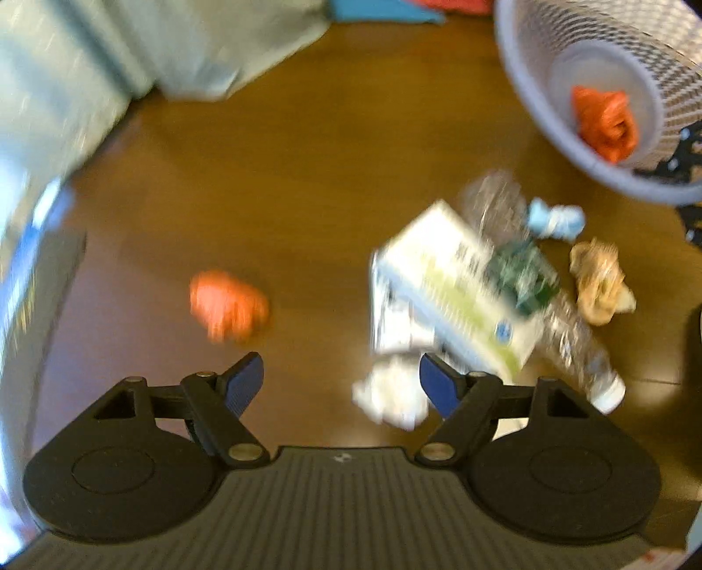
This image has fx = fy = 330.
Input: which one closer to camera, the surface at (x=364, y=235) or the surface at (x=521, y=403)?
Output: surface at (x=521, y=403)
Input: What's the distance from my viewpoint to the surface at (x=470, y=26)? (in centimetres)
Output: 43.0
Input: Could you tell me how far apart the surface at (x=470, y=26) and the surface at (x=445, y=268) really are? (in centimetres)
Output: 54.2
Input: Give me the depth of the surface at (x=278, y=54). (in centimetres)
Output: 47.1
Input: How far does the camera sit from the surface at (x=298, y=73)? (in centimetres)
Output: 44.5
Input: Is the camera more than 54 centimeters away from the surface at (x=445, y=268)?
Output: no
